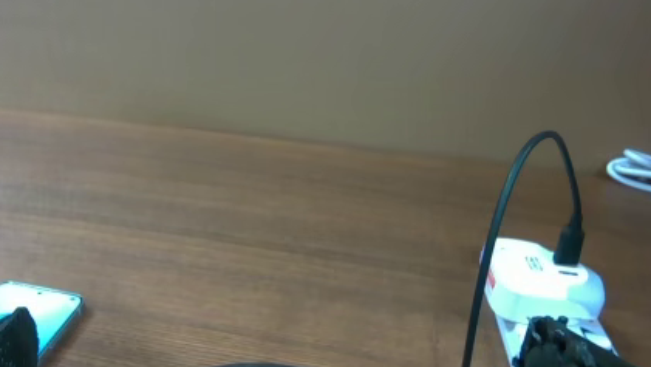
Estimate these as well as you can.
Query: is the spot at pixel (458, 332) nearer to camera compared to the spot at pixel (495, 189)
Write 1 for yes and 0 for no.
Result: 1
Query: Give me the range from the camera to the spot at pixel (378, 228). (in mm) Leave out the unit.
Result: 484
Query: How far into the scene is the spot at pixel (594, 211), counting from the camera? (in mm) Leave out the unit.
Result: 562
Query: In this photo, does the spot at pixel (631, 327) lie less than 700 millimetres from the point the shot was taken from? Write 1 for yes and 0 for no.
Result: 1
Query: what is distance between the spot at pixel (378, 228) and the spot at pixel (599, 161)
(in mm) Leave out the unit.
Result: 338
Query: what is distance of the spot at pixel (594, 171) to the camera
(in mm) Leave out the unit.
Result: 652
